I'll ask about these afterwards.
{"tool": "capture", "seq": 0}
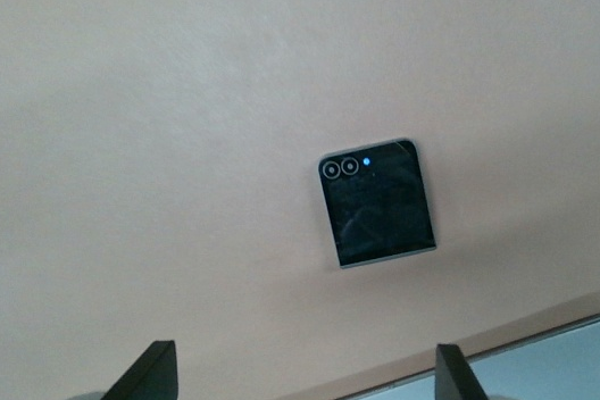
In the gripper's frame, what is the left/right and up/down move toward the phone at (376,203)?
Aiming the tool tip at the phone at (376,203) without moving forward requires 3.9 centimetres right and 3.6 centimetres up.
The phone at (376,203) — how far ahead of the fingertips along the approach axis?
Along the gripper's pointing direction, the phone at (376,203) lies ahead of the fingertips by 15.5 centimetres.
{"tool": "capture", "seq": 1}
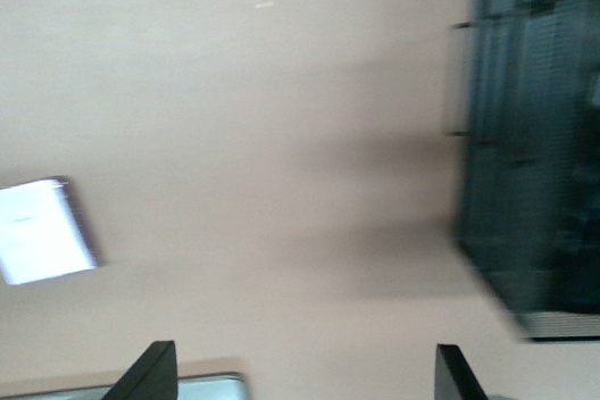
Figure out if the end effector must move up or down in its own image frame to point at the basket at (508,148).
From the wrist cam's viewpoint, getting the tool on the basket at (508,148) means going up.
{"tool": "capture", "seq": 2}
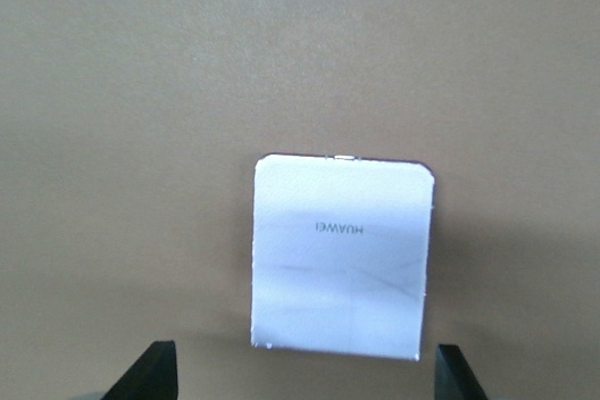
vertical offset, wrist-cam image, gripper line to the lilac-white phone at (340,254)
From the hand camera's perspective, the lilac-white phone at (340,254) is offset from the gripper centerline by 3.2 centimetres up.
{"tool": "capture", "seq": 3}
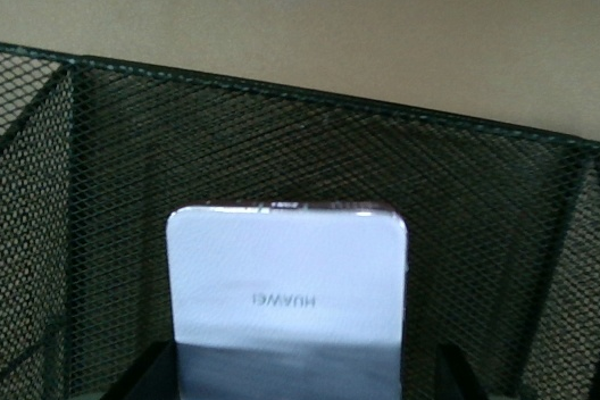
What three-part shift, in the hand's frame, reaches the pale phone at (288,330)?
The TCP reaches the pale phone at (288,330) after a tool-frame translation of 0.5 centimetres left, 2.2 centimetres up and 2.9 centimetres back.
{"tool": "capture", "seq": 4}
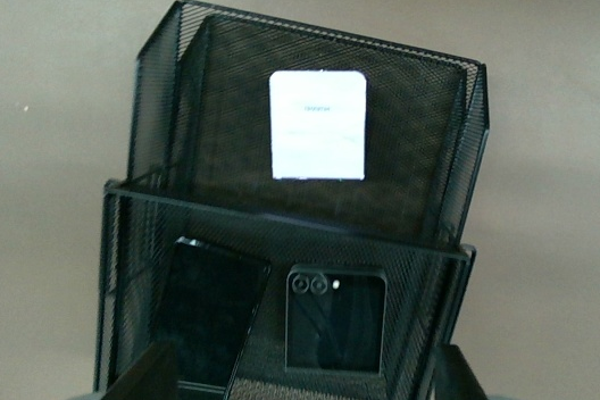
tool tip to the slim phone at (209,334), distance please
The gap between the jaw tips and the slim phone at (209,334) is about 18.7 centimetres.
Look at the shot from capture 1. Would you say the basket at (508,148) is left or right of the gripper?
Compared with the jaws, the basket at (508,148) is off to the right.
